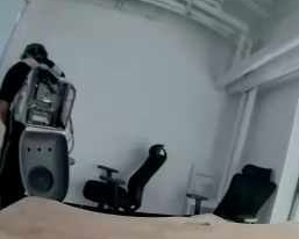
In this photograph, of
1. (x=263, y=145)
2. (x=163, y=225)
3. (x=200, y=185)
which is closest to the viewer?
(x=163, y=225)

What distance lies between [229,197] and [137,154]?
1.207 meters

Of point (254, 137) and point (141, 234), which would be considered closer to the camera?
point (141, 234)

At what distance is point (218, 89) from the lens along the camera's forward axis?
236.9 cm

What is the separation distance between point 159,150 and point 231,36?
5.787ft

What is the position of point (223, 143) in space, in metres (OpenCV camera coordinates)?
(0.995, 0.302, 2.266)

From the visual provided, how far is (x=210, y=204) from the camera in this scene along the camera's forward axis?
1.810m

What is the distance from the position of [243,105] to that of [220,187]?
1.091m

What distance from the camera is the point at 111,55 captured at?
2.358 m

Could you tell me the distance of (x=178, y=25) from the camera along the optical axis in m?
2.478

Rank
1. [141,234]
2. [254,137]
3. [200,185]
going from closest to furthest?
[141,234] → [254,137] → [200,185]

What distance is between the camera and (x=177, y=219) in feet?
2.068

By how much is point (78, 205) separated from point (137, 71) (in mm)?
1748

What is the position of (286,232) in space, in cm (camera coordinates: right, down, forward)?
(57.7, 49.8, 50.1)

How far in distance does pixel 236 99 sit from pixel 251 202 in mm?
1578

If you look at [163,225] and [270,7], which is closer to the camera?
[163,225]

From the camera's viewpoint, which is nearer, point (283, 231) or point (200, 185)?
point (283, 231)

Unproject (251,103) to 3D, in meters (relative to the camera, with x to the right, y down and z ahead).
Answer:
(1.166, -0.242, 1.879)

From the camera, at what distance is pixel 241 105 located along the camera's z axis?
6.559 ft

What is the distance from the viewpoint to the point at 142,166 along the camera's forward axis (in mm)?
2054

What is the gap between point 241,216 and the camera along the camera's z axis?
930mm

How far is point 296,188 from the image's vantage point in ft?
3.829

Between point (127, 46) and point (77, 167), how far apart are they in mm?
1552
